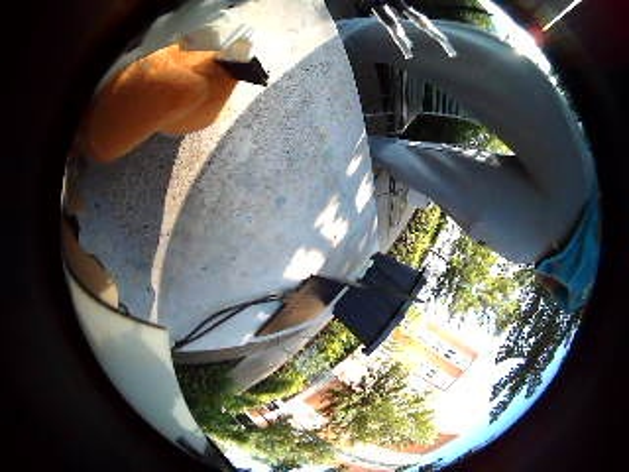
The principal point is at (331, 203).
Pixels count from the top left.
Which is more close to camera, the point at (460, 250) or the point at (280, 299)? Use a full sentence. Of the two, the point at (460, 250) and the point at (280, 299), the one nearest the camera is the point at (280, 299).
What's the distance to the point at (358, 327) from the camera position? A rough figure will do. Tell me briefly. The point at (358, 327) is at a depth of 614 mm.
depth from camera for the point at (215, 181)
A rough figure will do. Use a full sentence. Looking through the camera, the point at (215, 181) is about 113 mm away.
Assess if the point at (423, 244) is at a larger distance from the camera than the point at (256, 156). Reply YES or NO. YES
